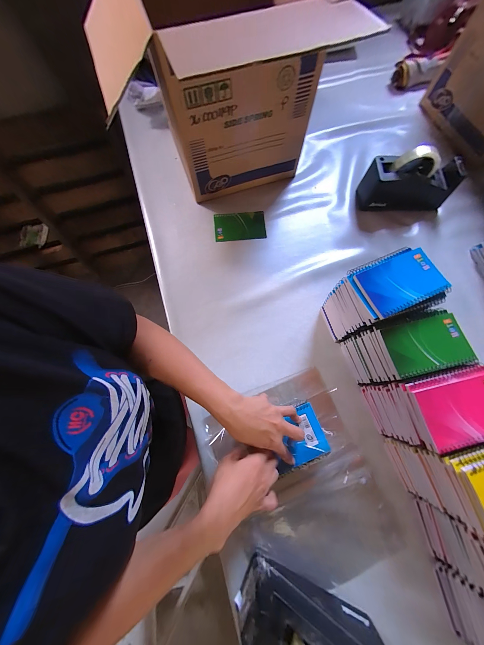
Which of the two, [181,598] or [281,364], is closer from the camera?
[281,364]

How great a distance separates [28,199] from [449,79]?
60.30 inches

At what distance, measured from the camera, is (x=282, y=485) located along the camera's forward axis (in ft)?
1.332

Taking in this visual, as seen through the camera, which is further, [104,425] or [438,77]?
[438,77]

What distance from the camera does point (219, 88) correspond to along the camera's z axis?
1.198 ft

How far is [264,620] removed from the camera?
283mm

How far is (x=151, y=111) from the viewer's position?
2.148 feet

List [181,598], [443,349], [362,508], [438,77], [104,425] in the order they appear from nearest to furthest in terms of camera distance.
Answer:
[104,425]
[443,349]
[362,508]
[438,77]
[181,598]

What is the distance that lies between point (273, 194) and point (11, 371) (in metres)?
0.654

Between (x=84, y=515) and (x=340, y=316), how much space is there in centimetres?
44.6

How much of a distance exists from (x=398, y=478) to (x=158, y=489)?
43.3cm

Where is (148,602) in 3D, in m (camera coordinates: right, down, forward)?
(-0.099, 0.298, 0.230)

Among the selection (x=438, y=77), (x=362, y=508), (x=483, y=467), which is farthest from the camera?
(x=438, y=77)

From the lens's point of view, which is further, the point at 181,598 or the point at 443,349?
the point at 181,598

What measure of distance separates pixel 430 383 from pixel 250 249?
43.4cm

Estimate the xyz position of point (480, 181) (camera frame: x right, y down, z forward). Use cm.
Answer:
(64.4, -38.1, 58.6)

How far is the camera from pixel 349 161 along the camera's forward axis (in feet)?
1.994

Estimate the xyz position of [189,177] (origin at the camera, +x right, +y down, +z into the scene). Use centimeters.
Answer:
(-12.6, -34.4, 51.7)

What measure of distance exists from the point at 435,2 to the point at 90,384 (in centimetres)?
136.3

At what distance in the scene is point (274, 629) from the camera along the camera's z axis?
0.289 metres

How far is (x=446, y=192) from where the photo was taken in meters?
0.514

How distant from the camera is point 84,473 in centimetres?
18.5

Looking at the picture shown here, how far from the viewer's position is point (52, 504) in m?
0.165
